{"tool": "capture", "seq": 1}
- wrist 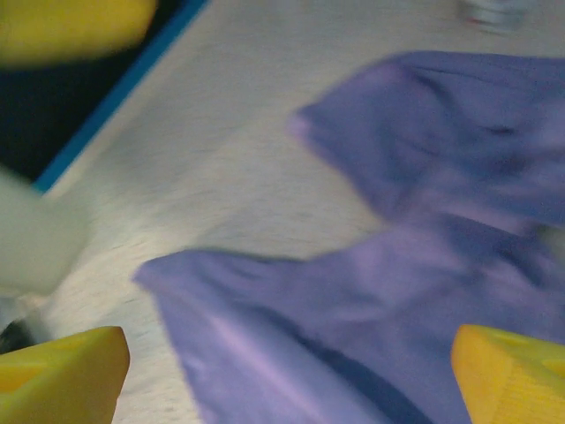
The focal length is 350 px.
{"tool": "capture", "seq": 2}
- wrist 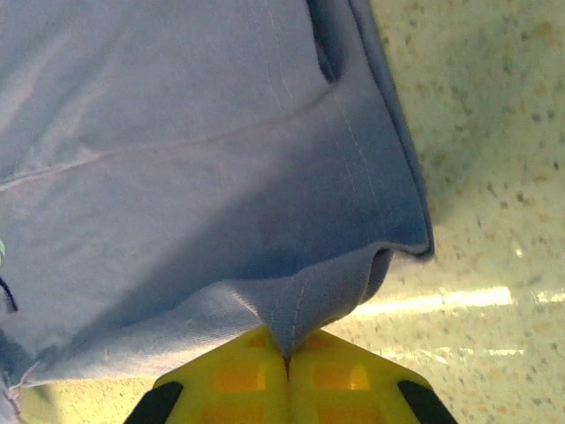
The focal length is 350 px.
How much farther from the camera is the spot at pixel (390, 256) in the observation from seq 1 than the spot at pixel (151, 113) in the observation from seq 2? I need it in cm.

13.8 cm

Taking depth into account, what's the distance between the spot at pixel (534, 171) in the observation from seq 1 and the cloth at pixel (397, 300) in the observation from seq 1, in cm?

approximately 15.2 cm

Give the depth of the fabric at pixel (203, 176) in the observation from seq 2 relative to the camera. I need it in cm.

approximately 16.0 cm

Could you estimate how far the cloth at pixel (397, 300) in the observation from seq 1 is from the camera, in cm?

approximately 28.8 cm

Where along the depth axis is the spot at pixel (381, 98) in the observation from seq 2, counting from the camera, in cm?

approximately 11.2 cm

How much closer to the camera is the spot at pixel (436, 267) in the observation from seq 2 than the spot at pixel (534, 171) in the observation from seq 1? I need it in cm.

15.6 cm

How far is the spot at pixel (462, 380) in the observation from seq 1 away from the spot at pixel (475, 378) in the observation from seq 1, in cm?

approximately 0.7 cm

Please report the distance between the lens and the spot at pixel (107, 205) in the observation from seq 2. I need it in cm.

approximately 20.5 cm

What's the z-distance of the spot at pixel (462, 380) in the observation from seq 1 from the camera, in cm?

approximately 9.0 cm

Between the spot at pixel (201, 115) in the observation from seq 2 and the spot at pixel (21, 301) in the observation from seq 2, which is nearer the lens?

the spot at pixel (201, 115) in the observation from seq 2

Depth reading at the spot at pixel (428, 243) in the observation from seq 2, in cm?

approximately 11.9 cm

